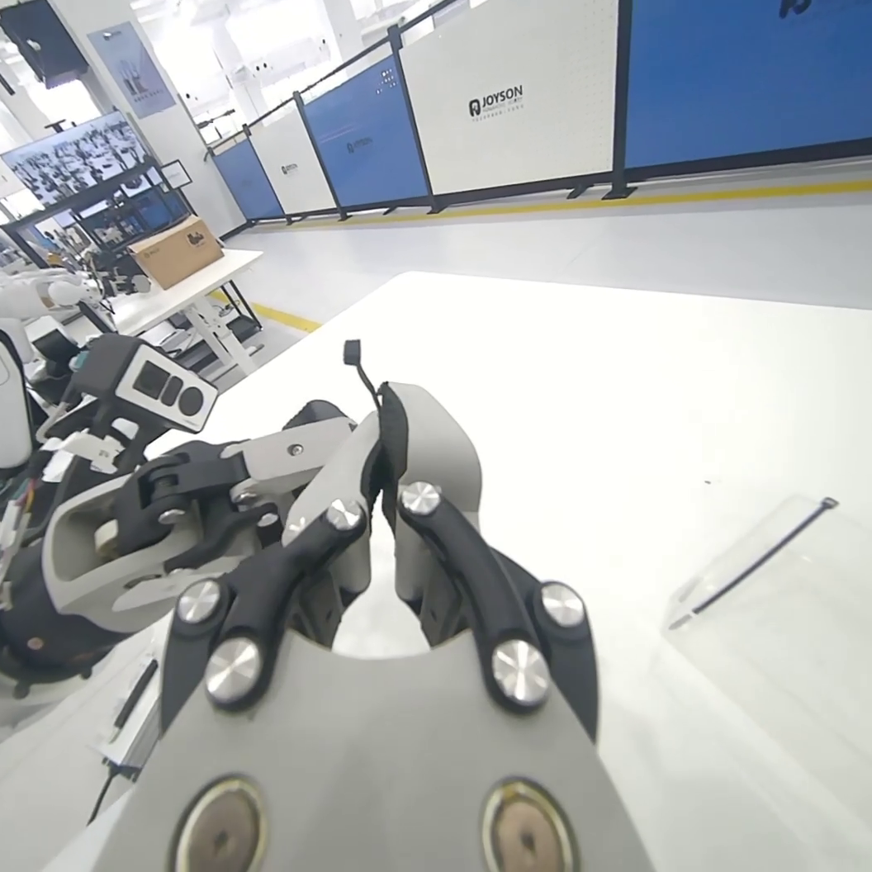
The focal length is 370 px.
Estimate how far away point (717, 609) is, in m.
0.198
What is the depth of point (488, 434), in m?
0.345
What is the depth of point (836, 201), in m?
1.337
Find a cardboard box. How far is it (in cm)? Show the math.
Position in the image: (177, 253)
Endpoints: (144, 270), (209, 232)
Apparent span = sqrt((209 - 144)^2 + (270 - 232)^2) = 75 px
Physical span: about 29.7 cm
Distance from the camera = focal length * physical span / apparent span = 370 * 29.7 / 75 = 146.5 cm
